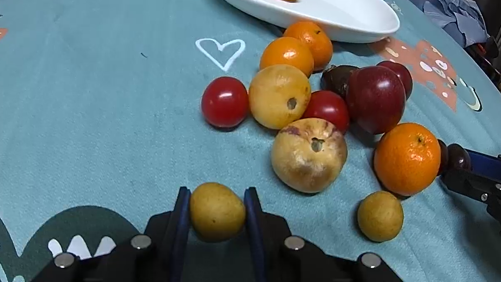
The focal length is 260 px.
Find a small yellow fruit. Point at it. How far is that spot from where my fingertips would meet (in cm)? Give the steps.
Where the fingertips would meet: pixel (215, 195), depth: about 13.1 cm
Small yellow fruit: pixel (217, 218), depth: about 10.2 cm
Forward = object depth - fingertip depth = 10.2 - 13.1 = -2.9 cm
Right of the fingertips: about 0.1 cm
Down from the fingertips: about 0.3 cm
Straight-line distance = sqrt(forward^2 + right^2 + down^2) = sqrt((-2.9)^2 + 0.1^2 + 0.3^2) = 2.9 cm
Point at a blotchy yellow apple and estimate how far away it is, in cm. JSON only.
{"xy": [308, 154], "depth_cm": 12.0}
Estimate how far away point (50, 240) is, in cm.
10.2
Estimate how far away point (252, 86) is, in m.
0.15
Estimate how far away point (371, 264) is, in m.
0.06
